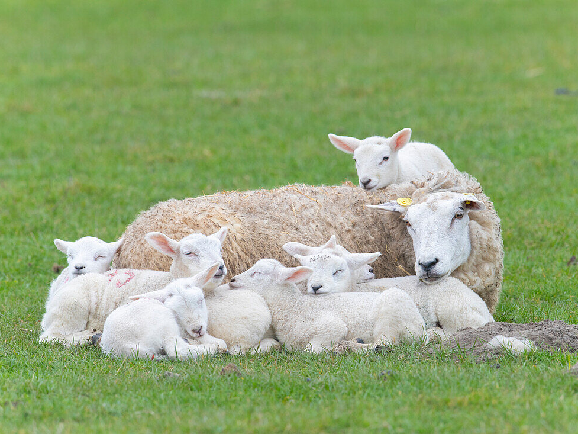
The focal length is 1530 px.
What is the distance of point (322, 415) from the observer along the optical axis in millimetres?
8218

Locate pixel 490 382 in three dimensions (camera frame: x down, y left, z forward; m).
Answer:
(0.99, -1.20, 9.10)

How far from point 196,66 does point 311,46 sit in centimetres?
601

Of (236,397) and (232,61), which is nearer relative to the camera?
(236,397)

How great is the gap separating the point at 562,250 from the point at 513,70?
69.8 feet

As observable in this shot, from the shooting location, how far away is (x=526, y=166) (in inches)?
939

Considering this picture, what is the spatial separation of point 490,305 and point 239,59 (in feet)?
98.7

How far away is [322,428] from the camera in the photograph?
7.96 meters

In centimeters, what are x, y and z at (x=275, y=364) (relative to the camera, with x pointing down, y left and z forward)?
(100, 9, 1034)

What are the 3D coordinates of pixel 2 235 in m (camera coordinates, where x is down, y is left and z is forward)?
(0.24, 3.57, 19.01)

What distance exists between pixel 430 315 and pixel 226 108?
22.0 metres

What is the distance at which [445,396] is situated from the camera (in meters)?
8.67

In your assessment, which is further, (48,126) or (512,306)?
(48,126)

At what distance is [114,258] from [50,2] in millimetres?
50792

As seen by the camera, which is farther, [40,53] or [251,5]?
[251,5]

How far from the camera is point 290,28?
172ft

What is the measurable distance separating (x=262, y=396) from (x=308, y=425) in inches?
46.4

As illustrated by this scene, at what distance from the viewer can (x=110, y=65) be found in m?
41.3

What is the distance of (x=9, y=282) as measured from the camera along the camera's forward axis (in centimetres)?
1615

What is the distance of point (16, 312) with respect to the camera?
555 inches

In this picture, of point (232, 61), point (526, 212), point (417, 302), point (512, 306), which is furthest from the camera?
point (232, 61)

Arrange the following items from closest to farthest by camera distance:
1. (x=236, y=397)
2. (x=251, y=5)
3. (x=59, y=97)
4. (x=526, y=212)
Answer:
(x=236, y=397) → (x=526, y=212) → (x=59, y=97) → (x=251, y=5)

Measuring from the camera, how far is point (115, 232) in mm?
18577
